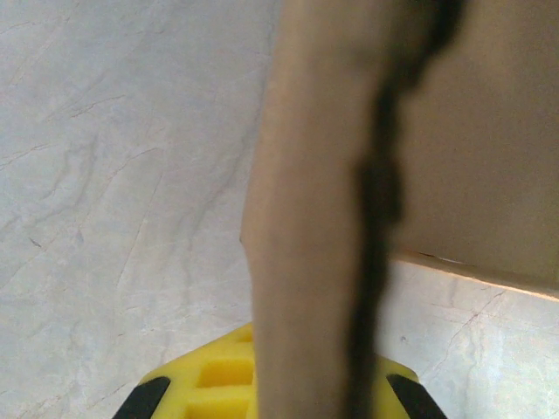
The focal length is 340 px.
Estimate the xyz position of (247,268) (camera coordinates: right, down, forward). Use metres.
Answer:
(-0.021, 0.045, 0.268)

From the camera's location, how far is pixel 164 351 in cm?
27.4

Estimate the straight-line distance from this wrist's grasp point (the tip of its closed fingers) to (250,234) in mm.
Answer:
177

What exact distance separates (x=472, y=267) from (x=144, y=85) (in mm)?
290

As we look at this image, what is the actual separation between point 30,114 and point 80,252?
13.0 centimetres

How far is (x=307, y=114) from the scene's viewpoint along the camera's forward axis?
0.260 meters

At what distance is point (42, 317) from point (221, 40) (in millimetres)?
276

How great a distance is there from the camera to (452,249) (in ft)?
0.790

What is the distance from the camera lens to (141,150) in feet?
0.927

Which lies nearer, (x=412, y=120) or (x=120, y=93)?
(x=412, y=120)

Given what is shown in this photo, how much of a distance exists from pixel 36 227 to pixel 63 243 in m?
0.029

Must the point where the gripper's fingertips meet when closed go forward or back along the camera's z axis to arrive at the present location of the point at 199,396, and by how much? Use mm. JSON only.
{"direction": "back", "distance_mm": 33}

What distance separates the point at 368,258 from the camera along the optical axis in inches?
9.97

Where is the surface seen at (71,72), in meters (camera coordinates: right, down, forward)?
(-0.176, -0.119, 0.293)

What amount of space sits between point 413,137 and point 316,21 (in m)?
0.116

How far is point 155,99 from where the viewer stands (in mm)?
282

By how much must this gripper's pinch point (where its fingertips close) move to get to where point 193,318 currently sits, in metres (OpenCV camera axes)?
(-0.065, 0.050, 0.179)

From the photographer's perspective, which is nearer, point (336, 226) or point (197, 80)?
point (336, 226)

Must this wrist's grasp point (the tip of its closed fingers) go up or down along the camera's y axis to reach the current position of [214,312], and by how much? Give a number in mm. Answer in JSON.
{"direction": "down", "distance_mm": 45}

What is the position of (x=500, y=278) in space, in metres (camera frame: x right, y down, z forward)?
(0.161, 0.049, 0.242)

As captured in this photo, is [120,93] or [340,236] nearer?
[340,236]

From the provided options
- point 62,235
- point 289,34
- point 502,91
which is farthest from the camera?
point 62,235

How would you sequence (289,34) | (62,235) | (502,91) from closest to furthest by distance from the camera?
(502,91) → (289,34) → (62,235)

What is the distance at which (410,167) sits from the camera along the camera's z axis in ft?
0.817

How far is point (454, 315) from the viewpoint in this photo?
247 millimetres

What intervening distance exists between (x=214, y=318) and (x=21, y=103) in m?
0.252

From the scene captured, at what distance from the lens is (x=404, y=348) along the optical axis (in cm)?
25.1
